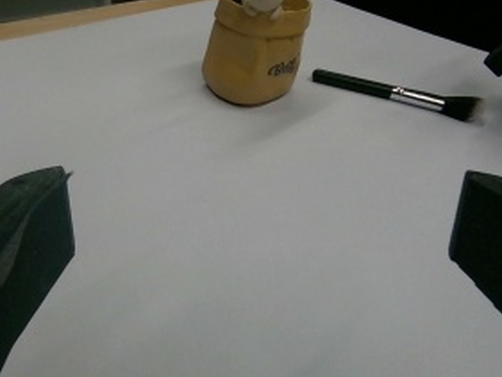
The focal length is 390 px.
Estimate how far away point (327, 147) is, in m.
0.289
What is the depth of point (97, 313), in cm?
16.9
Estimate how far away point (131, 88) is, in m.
0.327
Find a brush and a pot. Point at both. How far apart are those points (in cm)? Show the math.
Brush: at (397, 92), depth ≈ 35.4 cm
Pot: at (254, 45), depth ≈ 29.1 cm
Offset in the image plane ≈ 13.8 cm
Depth offset = 35.4 - 29.1 = 6.3 cm
Straight-line distance = √(offset in the image plane² + depth offset²) = √(13.8² + 6.3²) = 15.2 cm
